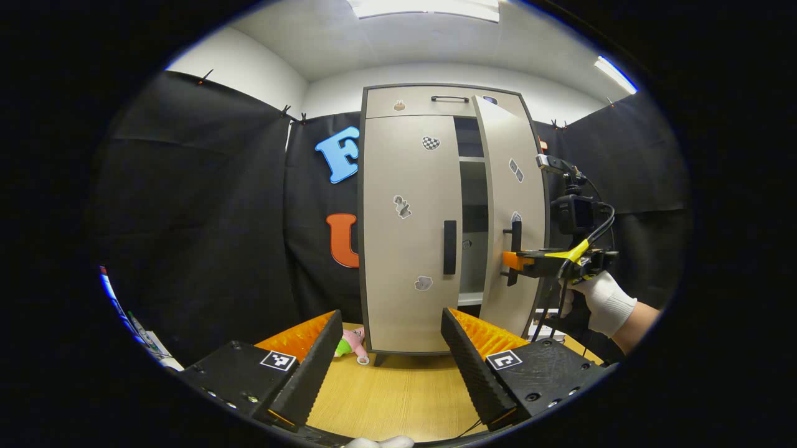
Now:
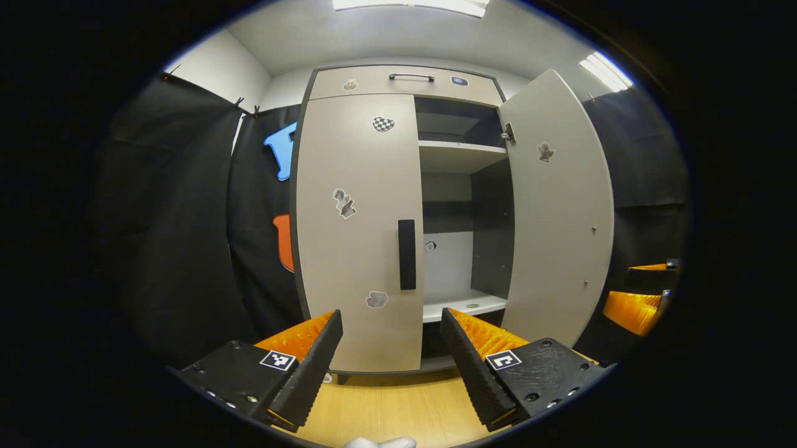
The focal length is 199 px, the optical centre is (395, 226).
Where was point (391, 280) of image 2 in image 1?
[436, 269]
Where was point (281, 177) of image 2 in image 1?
[334, 180]
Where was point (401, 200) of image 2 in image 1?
[445, 204]
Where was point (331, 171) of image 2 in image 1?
[391, 181]
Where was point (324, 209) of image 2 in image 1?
[386, 211]
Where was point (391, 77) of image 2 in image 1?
[433, 99]
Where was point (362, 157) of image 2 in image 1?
[415, 171]
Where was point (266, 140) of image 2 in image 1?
[317, 146]
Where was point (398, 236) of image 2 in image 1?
[444, 233]
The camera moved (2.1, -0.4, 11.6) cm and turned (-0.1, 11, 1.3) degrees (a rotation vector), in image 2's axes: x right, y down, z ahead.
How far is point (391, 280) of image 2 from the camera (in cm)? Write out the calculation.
Match in image 1: (436, 269)
Lens distortion: too large to triangulate
Depth ≈ 40.4 cm
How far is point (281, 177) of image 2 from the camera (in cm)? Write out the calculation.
Match in image 1: (334, 180)
Lens distortion: too large to triangulate
Depth ≈ 84.3 cm
